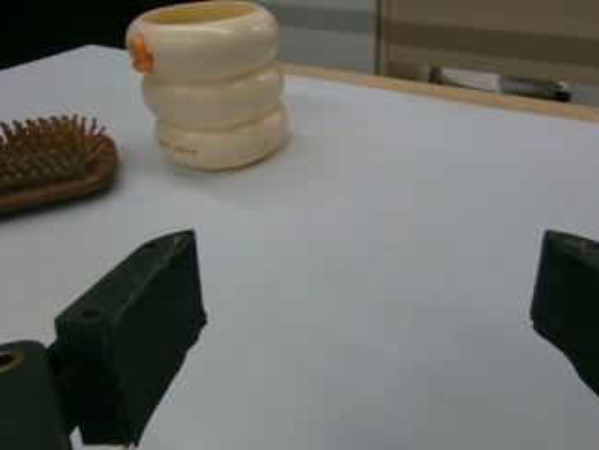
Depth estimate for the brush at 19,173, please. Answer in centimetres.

28.0

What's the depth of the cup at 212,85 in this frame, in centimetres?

26.6

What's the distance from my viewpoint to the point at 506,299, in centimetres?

18.6

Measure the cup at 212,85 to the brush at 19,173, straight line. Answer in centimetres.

14.0

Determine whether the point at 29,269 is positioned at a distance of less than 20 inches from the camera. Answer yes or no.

yes

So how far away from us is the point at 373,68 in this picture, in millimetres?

1465

